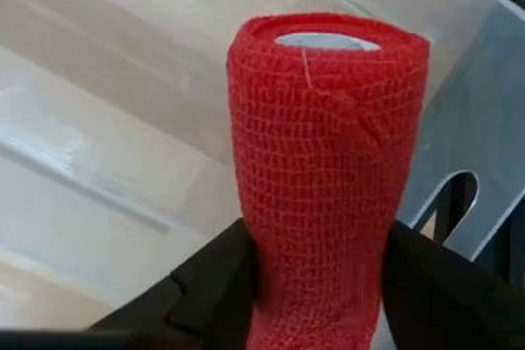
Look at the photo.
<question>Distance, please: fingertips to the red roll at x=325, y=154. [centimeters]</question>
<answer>3.4 cm</answer>
